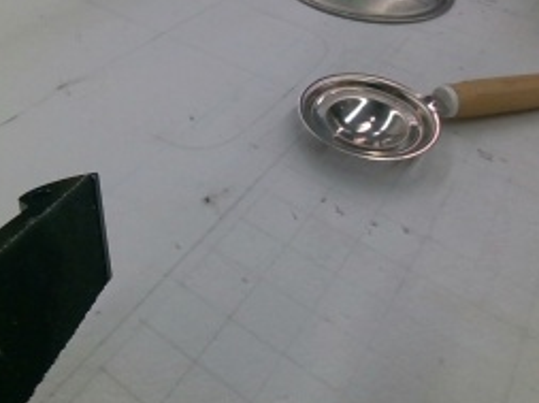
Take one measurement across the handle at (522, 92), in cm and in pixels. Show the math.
Actual span ≈ 2.1 cm
Edges: (520, 74), (524, 110)
Apparent span = √((524 − 520)² + (110 − 74)²) = 36 px
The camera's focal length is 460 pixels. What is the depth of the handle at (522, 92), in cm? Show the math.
Distance from the camera = focal length × actual span ÷ apparent span = 460 × 2.1 ÷ 36 = 26.8 cm
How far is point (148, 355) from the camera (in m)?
0.157
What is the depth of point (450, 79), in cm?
29.2
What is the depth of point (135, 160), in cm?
22.1
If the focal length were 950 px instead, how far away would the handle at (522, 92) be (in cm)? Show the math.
Distance from the camera = focal length × actual span ÷ apparent span = 950 × 2.1 ÷ 36 = 55.4 cm
